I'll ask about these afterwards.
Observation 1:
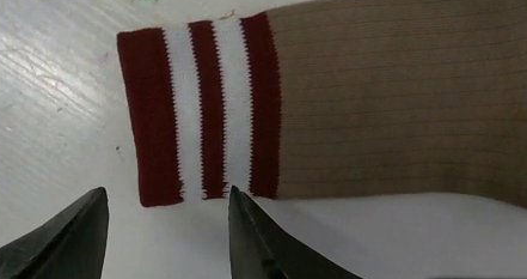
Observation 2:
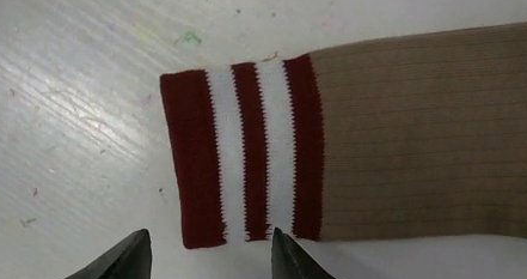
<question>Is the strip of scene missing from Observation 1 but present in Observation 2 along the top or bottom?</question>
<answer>Top.</answer>
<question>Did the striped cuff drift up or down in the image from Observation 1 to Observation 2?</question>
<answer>Down.</answer>
